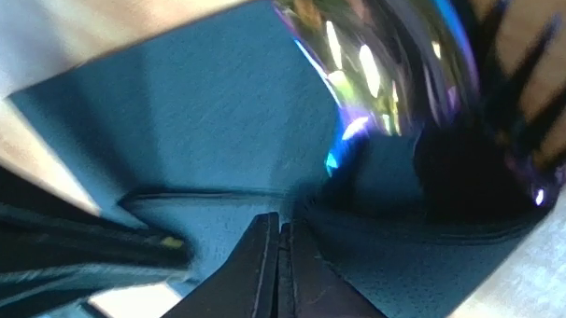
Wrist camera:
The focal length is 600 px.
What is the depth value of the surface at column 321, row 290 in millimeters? about 95 mm
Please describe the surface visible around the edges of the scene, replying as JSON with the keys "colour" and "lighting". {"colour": "pale beige to greyish white", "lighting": "uneven, with bright areas and shadows"}
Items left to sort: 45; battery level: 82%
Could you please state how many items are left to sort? There are 45 items left to sort.
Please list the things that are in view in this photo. The photo shows a dark blue cloth-like item, a shiny iridescent object, black gripper parts and a pale surface.
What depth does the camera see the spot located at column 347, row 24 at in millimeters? about 98 mm
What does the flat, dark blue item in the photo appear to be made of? It appears to be made of fabric.
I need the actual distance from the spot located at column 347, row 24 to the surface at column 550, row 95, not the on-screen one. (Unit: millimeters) about 33 mm
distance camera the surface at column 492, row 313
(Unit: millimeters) about 133 mm
